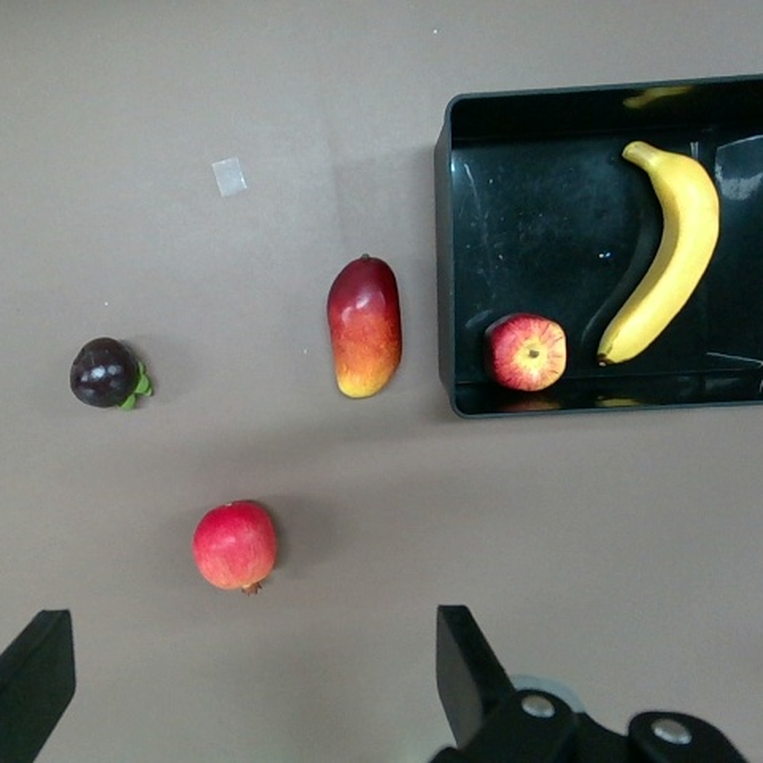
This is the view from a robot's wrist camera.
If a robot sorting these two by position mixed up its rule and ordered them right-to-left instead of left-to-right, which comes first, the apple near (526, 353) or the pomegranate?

The apple

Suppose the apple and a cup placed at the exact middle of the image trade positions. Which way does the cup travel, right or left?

Right

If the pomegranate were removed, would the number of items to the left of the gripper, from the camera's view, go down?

Yes

